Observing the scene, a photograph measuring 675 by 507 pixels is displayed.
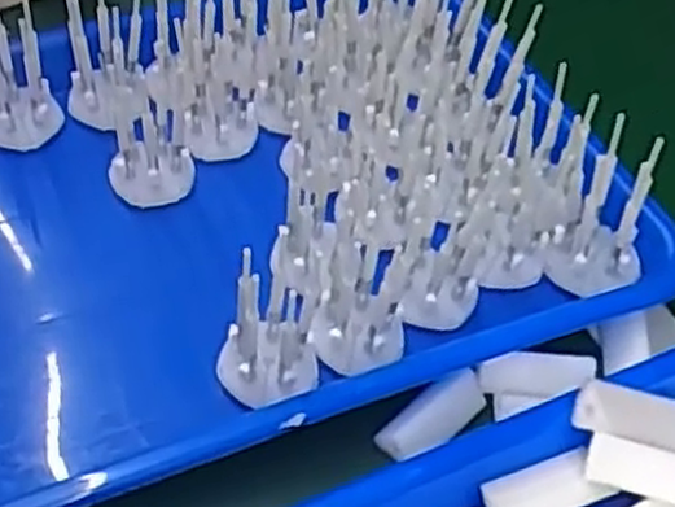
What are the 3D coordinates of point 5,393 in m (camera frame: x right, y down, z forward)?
(-0.131, 0.055, 0.385)

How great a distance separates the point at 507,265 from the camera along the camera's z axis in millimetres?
438

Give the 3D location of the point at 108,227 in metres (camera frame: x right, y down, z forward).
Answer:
(-0.105, -0.012, 0.445)

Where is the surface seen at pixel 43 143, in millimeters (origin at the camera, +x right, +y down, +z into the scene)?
(-141, -53, 464)

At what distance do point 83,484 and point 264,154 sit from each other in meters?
0.192

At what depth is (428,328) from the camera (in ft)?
1.397

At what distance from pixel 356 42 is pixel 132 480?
0.817 feet

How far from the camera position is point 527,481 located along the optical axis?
369mm

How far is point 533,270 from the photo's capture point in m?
0.442

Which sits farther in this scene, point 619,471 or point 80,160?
point 80,160

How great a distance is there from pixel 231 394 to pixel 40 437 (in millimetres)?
75

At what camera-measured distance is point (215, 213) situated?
45.1cm

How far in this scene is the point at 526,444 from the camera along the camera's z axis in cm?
37.0

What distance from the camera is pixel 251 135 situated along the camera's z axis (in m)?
0.479

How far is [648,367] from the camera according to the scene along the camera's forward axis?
0.396 metres

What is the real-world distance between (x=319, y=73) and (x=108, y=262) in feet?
0.458

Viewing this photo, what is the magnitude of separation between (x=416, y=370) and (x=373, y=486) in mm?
50

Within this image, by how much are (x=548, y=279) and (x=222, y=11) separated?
0.652ft

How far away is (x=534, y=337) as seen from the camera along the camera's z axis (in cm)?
40.1
